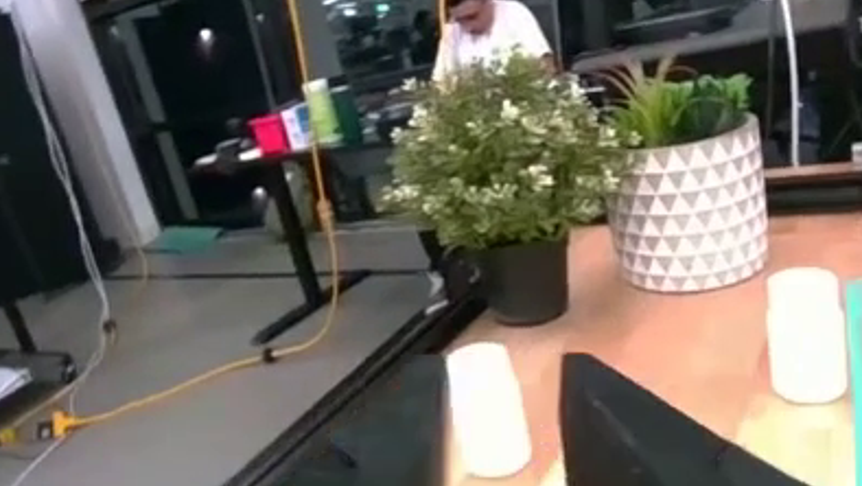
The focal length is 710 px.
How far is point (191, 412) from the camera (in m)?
2.758
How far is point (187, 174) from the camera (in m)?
4.905
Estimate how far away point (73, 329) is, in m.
4.061
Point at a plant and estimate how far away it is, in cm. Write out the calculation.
Location: (510, 158)
Edge pixels: (397, 132), (617, 180)
Apparent size = sqrt((617 - 397)^2 + (180 - 132)^2) = 225 px
Actual size: about 17.6 cm
Distance = focal length * actual size / apparent size = 710 * 17.6 / 225 = 55.5 cm
